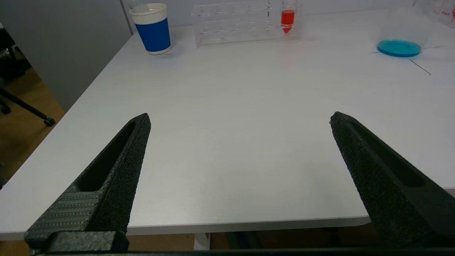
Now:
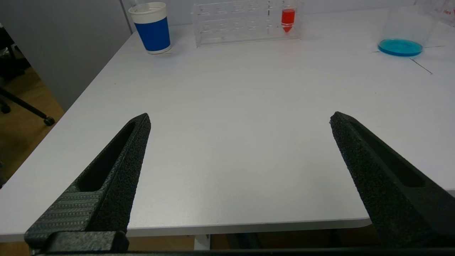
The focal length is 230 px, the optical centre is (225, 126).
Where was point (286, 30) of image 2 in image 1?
[286, 31]
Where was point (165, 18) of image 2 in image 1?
[166, 19]
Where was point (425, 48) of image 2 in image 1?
[423, 49]
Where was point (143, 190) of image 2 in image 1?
[144, 189]
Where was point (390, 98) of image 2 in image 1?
[389, 98]
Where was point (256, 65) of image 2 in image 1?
[256, 66]
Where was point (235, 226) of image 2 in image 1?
[235, 225]
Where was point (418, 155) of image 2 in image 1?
[416, 155]
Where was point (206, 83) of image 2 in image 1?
[206, 84]
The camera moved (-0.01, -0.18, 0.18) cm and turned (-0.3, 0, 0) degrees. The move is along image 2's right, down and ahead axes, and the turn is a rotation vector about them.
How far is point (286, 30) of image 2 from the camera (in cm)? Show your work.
Same point in image 1: (286, 31)
Lens distortion: small
Without the rotation = (286, 31) rotated by (0.3, 0, 0) degrees = (286, 30)
Shift in x = 286 - 286 = 0 px, too small to triangulate
Estimated depth ≈ 52.1 cm
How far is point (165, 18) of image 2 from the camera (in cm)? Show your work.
Same point in image 1: (166, 19)
Lens distortion: small
Without the rotation = (166, 19) rotated by (0.3, 0, 0) degrees = (166, 18)
Shift in x = 166 - 165 = 1 px, too small to triangulate
Estimated depth ≈ 49.4 cm
